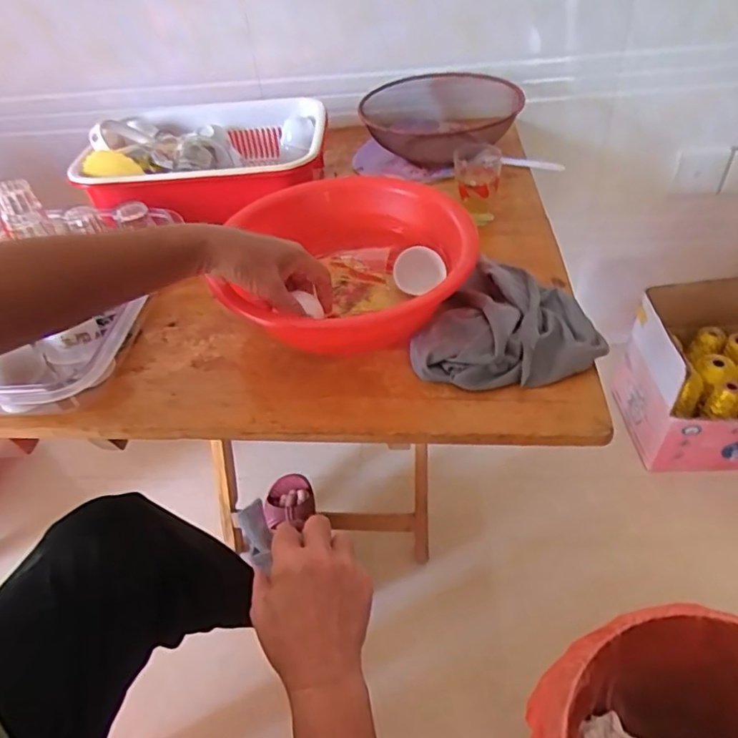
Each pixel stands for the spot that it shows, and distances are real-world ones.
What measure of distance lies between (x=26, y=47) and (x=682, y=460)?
1.329 m

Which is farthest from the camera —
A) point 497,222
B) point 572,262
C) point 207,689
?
point 572,262

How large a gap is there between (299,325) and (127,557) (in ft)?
0.969

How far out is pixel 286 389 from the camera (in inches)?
20.79

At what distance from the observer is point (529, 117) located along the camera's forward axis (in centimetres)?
94.8

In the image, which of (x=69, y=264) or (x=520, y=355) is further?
(x=520, y=355)

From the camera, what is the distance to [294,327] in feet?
1.574

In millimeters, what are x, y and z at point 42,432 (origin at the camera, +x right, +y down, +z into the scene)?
(-306, 59, 520)

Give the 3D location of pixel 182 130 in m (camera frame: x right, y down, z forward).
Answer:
(-0.276, -0.354, 0.823)

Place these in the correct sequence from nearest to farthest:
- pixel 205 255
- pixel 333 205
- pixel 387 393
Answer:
pixel 205 255
pixel 387 393
pixel 333 205

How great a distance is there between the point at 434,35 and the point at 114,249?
0.794 m

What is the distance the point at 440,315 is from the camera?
56.3 cm

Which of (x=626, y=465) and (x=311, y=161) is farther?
(x=626, y=465)

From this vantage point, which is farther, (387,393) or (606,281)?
(606,281)

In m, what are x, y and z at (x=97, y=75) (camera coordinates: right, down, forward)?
(-0.450, -0.487, 0.921)

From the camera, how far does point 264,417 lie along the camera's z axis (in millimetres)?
507

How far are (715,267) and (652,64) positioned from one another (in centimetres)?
47.7

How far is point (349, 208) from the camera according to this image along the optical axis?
0.657 metres

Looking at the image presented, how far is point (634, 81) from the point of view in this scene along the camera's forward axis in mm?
901

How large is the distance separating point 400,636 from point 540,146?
87.2 cm

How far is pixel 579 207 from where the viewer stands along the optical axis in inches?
43.11

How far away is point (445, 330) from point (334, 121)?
23.55 inches

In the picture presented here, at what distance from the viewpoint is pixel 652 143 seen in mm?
982
